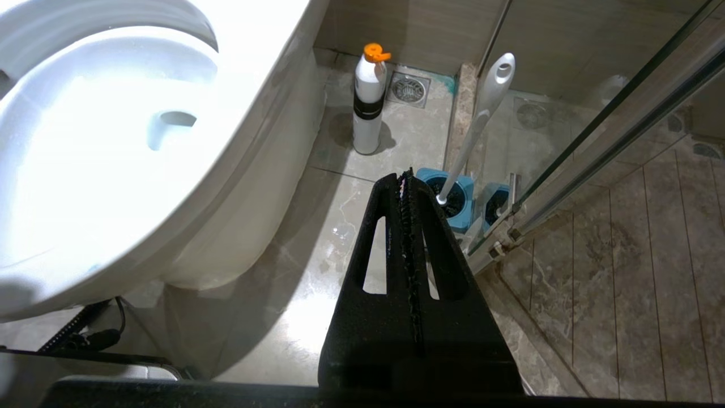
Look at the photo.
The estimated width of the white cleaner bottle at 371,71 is 2.2 inches.
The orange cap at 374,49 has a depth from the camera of 23.8 inches.
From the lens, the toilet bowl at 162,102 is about 22.3 inches away.
